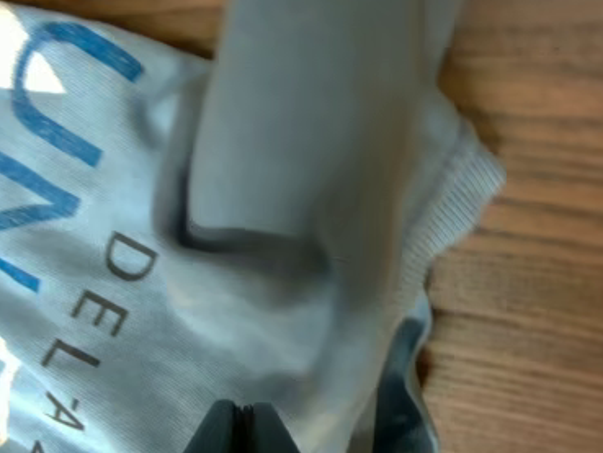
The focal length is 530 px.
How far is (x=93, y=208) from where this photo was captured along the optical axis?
147mm

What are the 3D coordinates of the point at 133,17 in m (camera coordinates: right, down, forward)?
(-0.048, -0.060, 0.147)

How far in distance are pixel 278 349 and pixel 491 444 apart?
0.300 feet

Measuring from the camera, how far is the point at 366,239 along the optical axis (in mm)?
140

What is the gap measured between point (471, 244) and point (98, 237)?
10.7 centimetres

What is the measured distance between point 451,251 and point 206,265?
71 mm

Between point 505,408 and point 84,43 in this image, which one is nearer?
point 84,43

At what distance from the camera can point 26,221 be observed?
0.492ft

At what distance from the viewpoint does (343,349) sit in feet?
0.472

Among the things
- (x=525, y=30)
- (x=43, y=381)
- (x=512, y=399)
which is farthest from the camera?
(x=512, y=399)

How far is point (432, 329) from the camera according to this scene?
0.563 feet

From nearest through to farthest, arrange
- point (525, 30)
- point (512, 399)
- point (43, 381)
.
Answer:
point (525, 30) → point (43, 381) → point (512, 399)

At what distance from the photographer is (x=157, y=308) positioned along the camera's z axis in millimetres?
150

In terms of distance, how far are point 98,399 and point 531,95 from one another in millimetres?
147

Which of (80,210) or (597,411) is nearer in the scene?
(80,210)

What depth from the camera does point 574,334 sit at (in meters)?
0.164

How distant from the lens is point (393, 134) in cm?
13.7

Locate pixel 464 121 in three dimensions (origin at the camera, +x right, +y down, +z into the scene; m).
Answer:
(0.041, -0.027, 0.141)

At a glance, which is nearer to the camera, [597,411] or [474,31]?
[474,31]

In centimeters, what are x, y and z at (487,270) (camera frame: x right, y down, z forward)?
(5.3, 1.3, 16.1)

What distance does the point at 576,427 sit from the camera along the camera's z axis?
178mm

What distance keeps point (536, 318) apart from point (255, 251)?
8.7cm

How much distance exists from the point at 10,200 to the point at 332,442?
0.382ft
